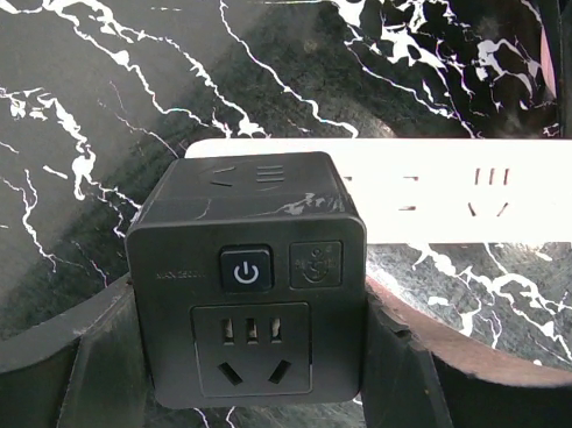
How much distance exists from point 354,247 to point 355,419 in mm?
144

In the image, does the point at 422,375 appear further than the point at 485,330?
No

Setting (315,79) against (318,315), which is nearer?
(318,315)

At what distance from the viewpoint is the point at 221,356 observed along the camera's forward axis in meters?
0.121

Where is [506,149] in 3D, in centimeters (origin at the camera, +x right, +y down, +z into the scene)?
(9.3, -2.7, 19.7)

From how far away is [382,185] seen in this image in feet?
0.645

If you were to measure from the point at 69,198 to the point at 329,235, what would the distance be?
144mm

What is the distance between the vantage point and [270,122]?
23.0 cm

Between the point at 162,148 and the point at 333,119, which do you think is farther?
the point at 333,119

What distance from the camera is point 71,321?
3.73 inches

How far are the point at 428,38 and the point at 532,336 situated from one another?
0.566 feet

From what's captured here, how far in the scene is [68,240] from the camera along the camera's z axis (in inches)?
7.96

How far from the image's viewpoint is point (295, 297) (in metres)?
0.117

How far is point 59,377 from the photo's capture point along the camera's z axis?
71 mm

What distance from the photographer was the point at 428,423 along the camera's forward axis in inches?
3.13

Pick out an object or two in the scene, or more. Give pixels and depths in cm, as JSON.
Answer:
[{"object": "pale pink power strip", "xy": [471, 192], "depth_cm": 20.0}, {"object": "black cube plug adapter", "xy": [247, 279], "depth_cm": 11.5}]

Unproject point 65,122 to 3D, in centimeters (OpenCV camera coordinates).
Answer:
(-10.3, -4.3, 20.8)

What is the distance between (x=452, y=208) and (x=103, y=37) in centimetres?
18.1
